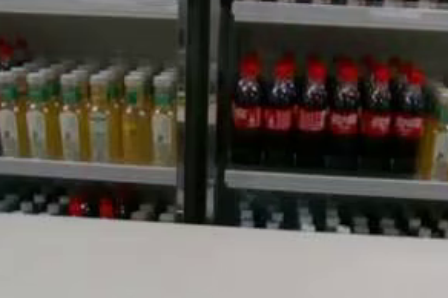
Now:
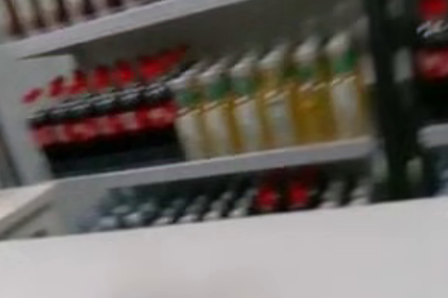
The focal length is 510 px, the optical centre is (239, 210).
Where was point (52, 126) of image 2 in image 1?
out of view
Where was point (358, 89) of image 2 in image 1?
[175, 124]
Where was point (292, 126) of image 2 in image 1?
[111, 144]
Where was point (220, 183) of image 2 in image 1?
[32, 185]
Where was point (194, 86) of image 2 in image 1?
[20, 84]
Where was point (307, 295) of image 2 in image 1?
[59, 289]
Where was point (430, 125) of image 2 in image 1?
[232, 168]
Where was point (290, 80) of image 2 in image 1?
[117, 101]
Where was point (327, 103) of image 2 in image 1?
[147, 130]
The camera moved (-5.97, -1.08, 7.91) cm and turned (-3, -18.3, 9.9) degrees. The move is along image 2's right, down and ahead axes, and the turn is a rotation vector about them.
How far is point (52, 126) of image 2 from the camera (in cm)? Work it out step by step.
Same point in image 1: out of view, so can't triangulate
Depth by eye ≈ 129.4 cm
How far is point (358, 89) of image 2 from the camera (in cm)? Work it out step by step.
Same point in image 1: (175, 124)
Lens distortion: small
With the camera's turn undone = (175, 124) rotated by (3, 18.3, -9.9) degrees = (322, 94)
Shift in x = 322 - 358 = -36 px
Pixels from centre = 322 - 239 = 83 px
Depth = (focal length · move right - pixels from centre · move ahead) / shift = (510 · (-5.97) - 83 · 7.91) / (-36) = (-3044.7 - 656.53) / (-36) = -3701.23 / (-36) = 102.8 cm
